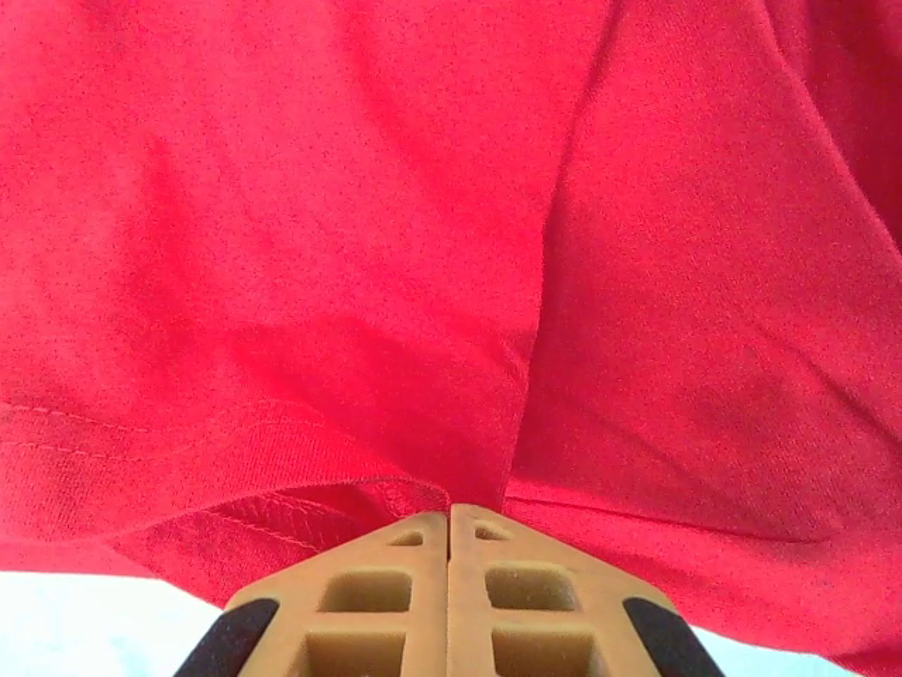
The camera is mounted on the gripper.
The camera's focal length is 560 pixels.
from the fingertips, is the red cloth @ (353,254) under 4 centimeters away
no
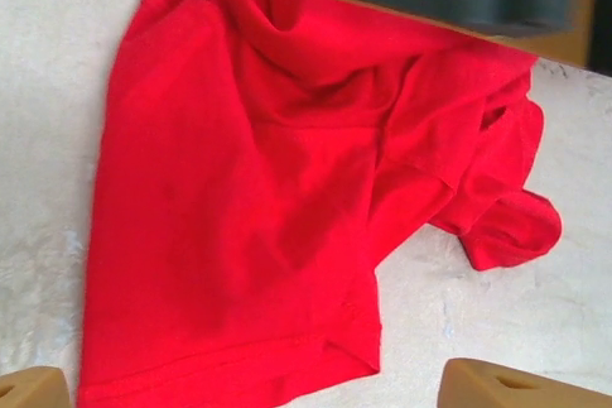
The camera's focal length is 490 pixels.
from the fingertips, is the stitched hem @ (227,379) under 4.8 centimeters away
no
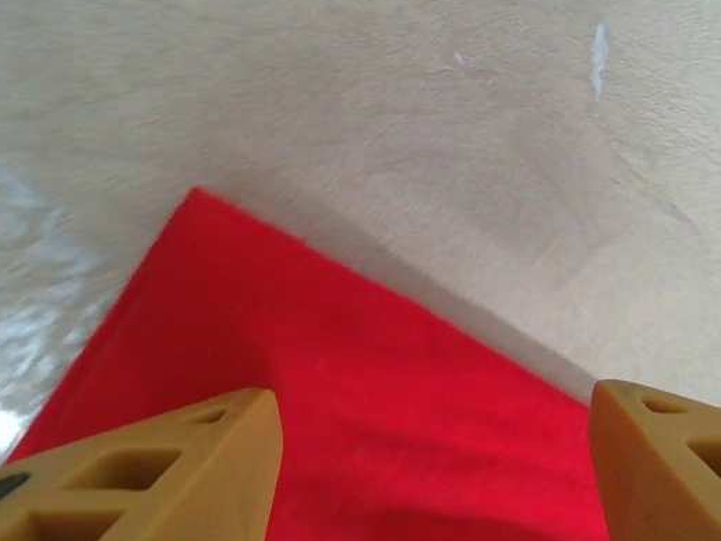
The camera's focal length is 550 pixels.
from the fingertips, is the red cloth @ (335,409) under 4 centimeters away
yes
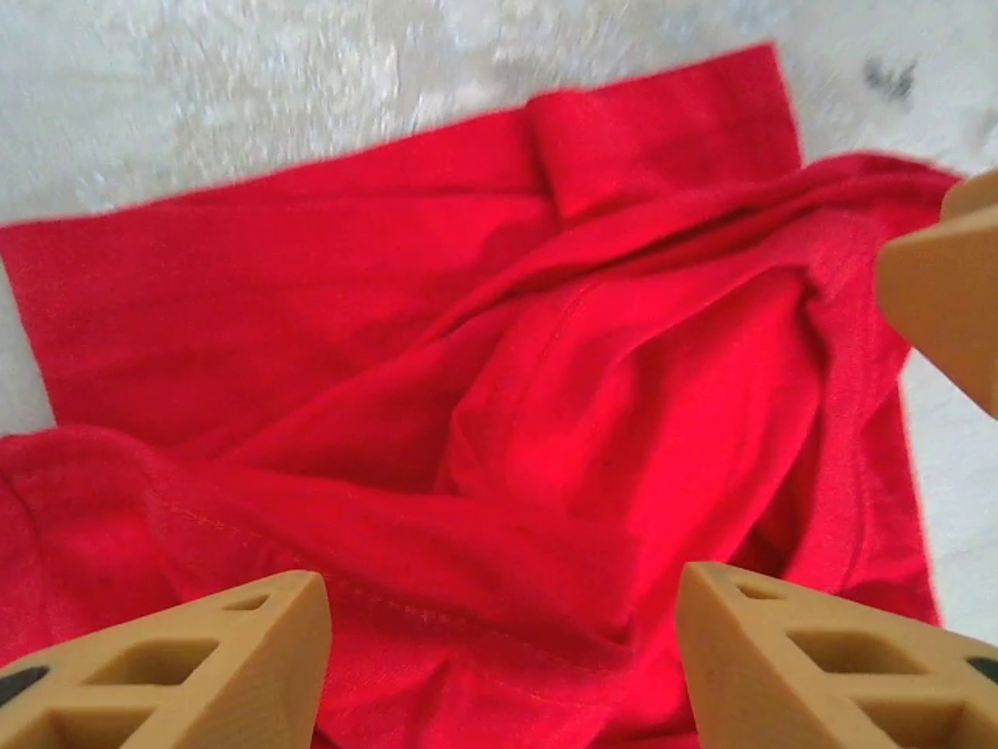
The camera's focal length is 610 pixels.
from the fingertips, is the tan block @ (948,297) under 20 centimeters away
yes
